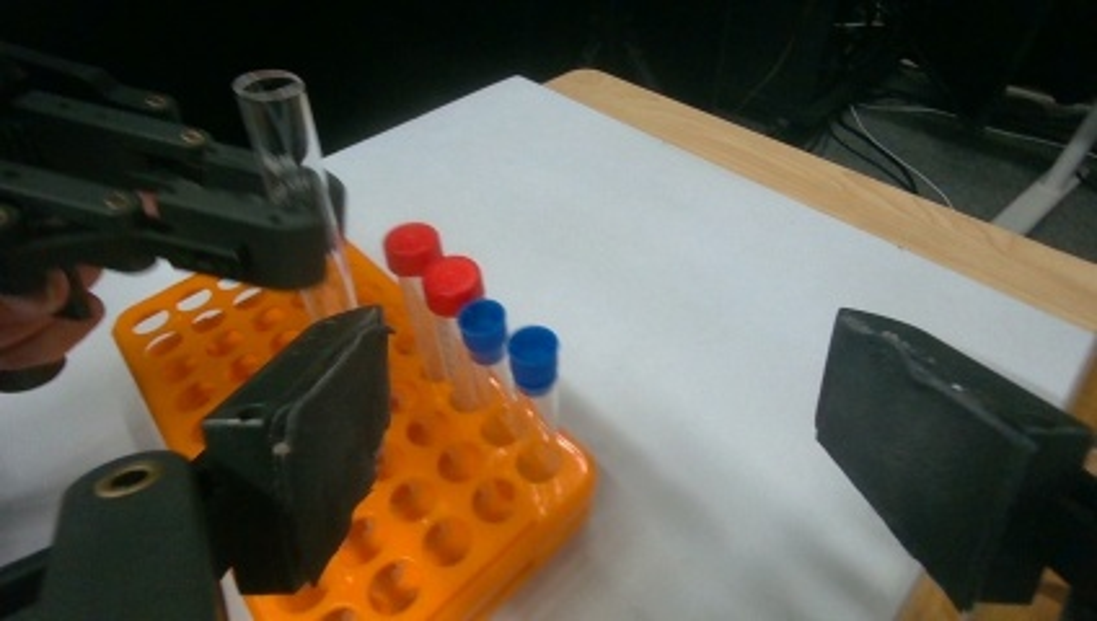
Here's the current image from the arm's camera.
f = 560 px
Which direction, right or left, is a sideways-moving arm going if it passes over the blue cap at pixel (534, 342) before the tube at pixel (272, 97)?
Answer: left
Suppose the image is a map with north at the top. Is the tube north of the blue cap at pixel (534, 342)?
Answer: yes
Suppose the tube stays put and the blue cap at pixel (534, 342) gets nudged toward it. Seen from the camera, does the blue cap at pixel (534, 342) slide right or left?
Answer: left
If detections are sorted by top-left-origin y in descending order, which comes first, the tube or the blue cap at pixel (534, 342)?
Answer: the blue cap
